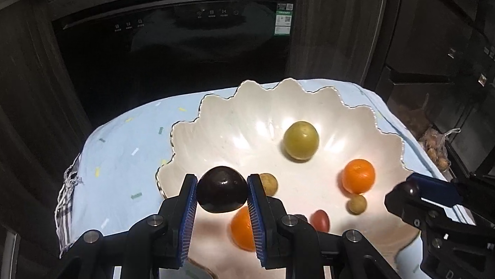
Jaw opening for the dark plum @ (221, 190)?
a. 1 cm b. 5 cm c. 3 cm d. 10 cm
c
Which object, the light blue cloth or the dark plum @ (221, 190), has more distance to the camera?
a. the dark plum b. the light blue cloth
b
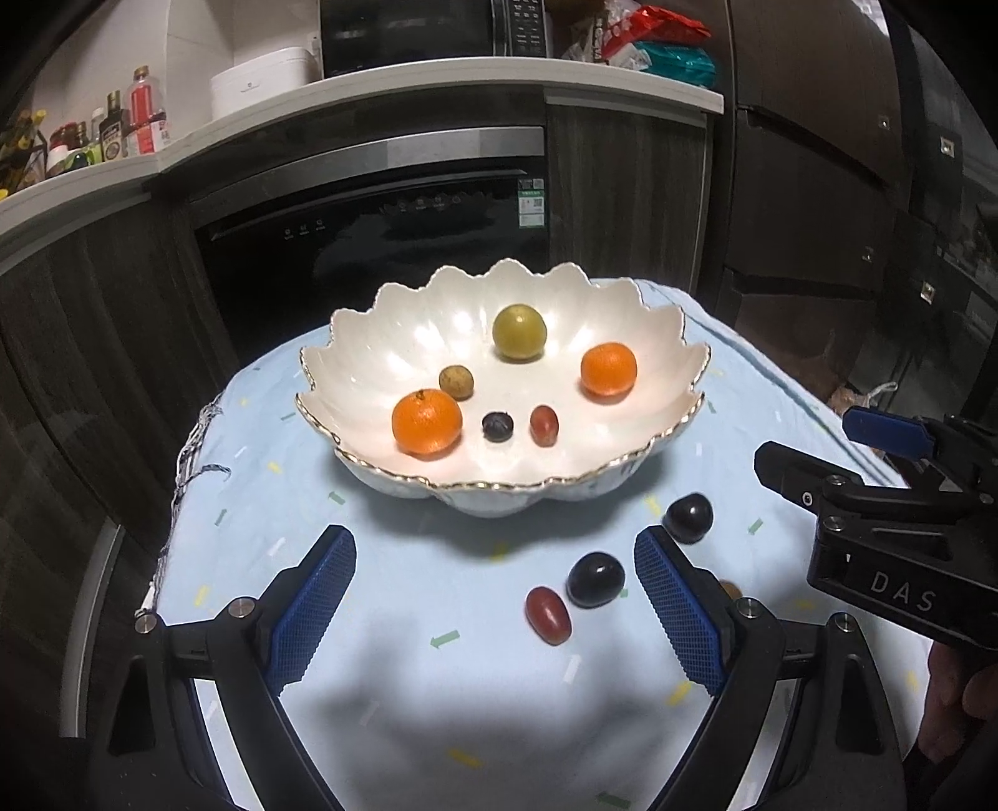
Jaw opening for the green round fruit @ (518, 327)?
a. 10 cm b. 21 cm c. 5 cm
c
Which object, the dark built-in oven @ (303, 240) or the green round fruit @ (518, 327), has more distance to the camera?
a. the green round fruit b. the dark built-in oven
b
